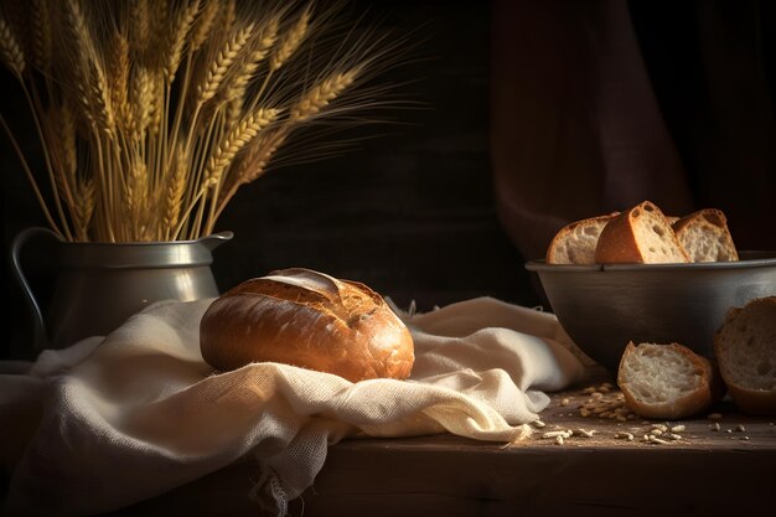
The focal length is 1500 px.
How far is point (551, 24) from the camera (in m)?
1.662
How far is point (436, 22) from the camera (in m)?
1.773
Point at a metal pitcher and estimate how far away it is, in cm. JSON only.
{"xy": [113, 282], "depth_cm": 147.2}
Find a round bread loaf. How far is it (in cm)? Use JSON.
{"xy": [306, 327], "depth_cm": 126.4}
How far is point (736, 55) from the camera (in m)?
1.608
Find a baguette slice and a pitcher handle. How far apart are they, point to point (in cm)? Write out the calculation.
Baguette slice: at (640, 238), depth ≈ 132.3 cm
Pitcher handle: at (25, 285), depth ≈ 152.3 cm
Offset in the image plane ≈ 59.4 cm
Depth offset = 152.3 − 132.3 = 20.0 cm
Straight-line distance = √(offset in the image plane² + depth offset²) = √(59.4² + 20.0²) = 62.7 cm
